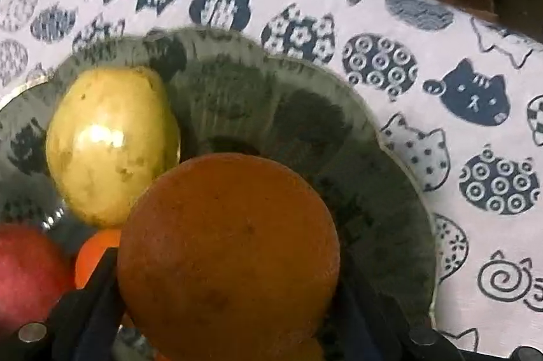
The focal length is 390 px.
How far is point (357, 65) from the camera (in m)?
0.198
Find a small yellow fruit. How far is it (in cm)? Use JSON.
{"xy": [112, 134], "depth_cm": 15.9}
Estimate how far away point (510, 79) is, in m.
0.166
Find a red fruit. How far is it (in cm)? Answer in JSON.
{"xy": [6, 277], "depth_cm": 13.8}
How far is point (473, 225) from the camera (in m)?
0.152
